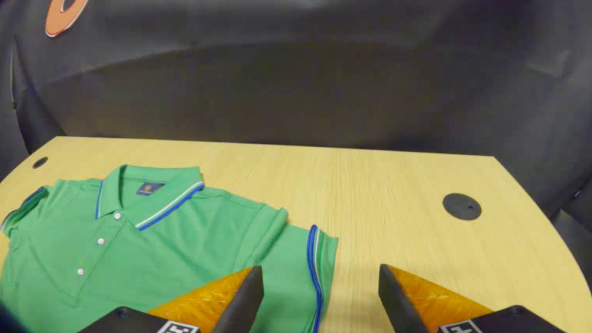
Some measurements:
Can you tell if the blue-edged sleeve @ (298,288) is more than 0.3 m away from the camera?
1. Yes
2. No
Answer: 2.
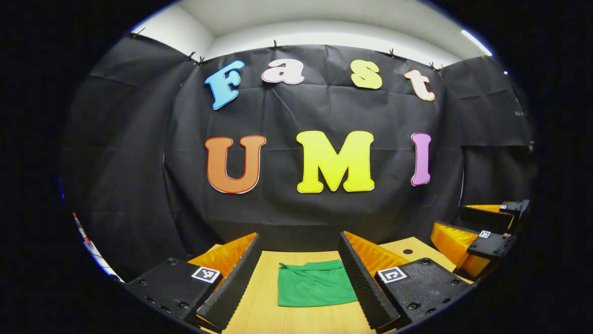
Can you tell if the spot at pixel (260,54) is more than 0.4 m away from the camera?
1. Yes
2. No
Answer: 1.
